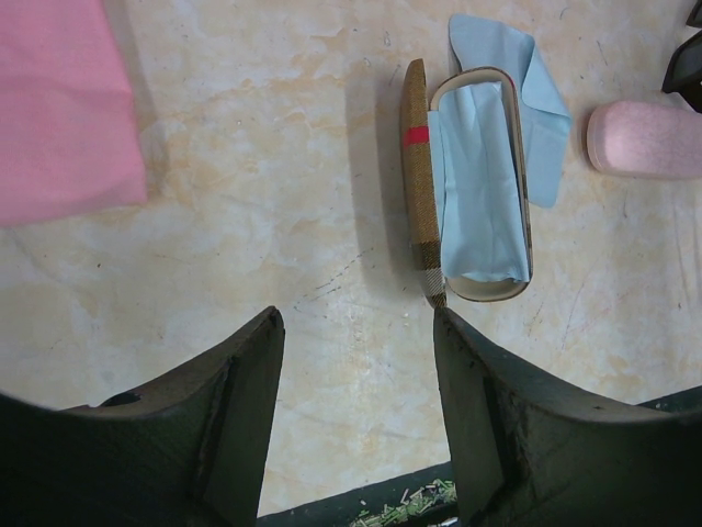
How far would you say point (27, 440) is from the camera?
4.0cm

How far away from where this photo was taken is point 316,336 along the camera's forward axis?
27.9 centimetres

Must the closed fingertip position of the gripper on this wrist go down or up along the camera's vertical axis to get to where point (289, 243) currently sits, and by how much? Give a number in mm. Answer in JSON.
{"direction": "up", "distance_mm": 32}

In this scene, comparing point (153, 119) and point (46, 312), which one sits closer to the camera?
point (46, 312)

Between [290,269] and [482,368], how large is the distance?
0.640 ft

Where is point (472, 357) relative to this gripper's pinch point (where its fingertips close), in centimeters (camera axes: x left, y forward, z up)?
(-2.6, -5.1, -0.2)

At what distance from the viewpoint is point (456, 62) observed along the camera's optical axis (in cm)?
32.8

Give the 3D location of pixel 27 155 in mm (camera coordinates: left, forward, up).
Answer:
(153, 198, 51)

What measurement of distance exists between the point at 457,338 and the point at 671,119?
383mm

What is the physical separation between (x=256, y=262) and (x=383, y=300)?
0.299 feet

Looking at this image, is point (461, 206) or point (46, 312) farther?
point (461, 206)

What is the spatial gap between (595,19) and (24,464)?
496 mm

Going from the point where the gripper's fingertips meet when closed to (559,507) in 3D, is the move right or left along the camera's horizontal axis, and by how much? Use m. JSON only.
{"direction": "right", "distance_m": 0.029}

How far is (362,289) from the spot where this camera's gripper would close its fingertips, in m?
0.144

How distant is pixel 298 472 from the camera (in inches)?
10.73

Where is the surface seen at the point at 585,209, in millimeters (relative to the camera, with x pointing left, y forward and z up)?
(-204, 379, 49)

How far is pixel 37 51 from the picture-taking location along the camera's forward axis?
20.9cm

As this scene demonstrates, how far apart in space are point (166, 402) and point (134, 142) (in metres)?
0.182

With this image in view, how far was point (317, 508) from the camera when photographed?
280mm

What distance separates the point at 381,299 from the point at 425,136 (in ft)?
0.367

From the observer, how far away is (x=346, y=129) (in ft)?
0.953

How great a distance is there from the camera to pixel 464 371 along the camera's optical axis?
0.104 meters

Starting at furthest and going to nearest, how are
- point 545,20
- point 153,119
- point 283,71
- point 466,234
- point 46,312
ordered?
point 545,20 → point 466,234 → point 283,71 → point 153,119 → point 46,312

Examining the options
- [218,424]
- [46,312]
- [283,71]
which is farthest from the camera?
[283,71]

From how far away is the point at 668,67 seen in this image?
43.0 cm

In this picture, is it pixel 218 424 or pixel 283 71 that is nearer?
pixel 218 424

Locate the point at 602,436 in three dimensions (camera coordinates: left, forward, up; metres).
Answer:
(-0.027, 0.046, -0.019)
